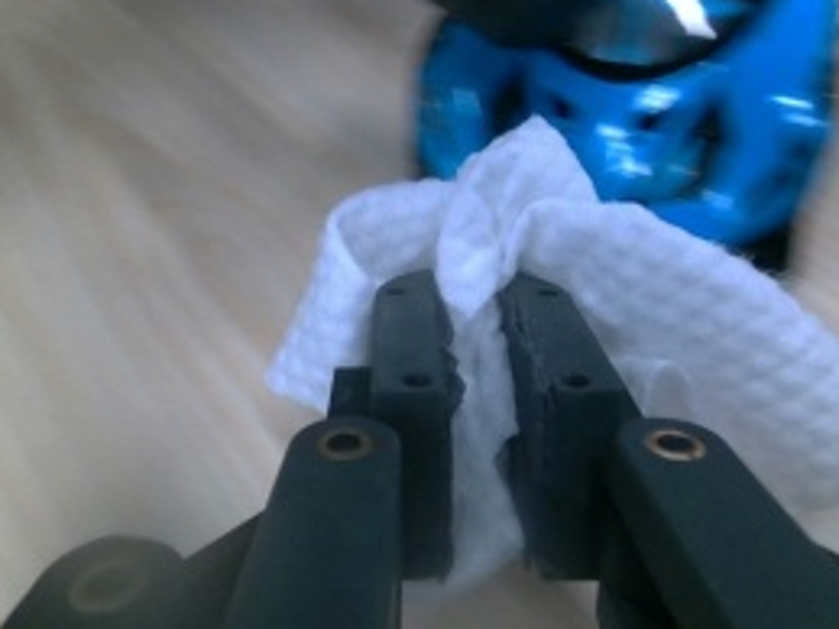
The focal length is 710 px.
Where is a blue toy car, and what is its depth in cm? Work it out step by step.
Location: (685, 85)
Opposite edges: (431, 43), (830, 86)
Span in pixels = sqrt((830 - 431)^2 + (86 - 43)^2) = 401 px
Actual span ≈ 6.2 cm
Distance = focal length * actual span / span in pixels = 710 * 6.2 / 401 = 11.0 cm
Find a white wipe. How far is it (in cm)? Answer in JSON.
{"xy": [727, 361], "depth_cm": 8.7}
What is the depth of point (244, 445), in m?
0.122
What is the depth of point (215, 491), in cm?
12.0
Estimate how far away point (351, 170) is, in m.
0.143
